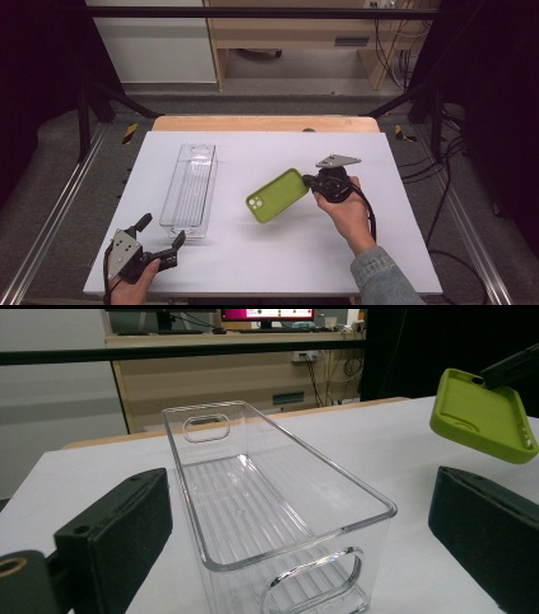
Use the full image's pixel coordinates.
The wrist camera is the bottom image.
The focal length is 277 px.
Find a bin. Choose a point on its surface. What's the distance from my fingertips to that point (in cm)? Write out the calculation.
Where the fingertips would meet: at (294, 479), depth ≈ 11.4 cm
Bin: at (267, 500), depth ≈ 28.0 cm
Ahead = object depth - fingertip depth = 28.0 - 11.4 = 16.6 cm
Right of the fingertips ≈ -1.2 cm
Down from the fingertips ≈ 3.2 cm
Distance = sqrt(ahead^2 + right^2 + down^2) = sqrt(16.6^2 + (-1.2)^2 + 3.2^2) = 16.9 cm
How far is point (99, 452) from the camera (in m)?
0.391
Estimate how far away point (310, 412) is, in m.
0.634
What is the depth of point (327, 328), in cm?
168.7
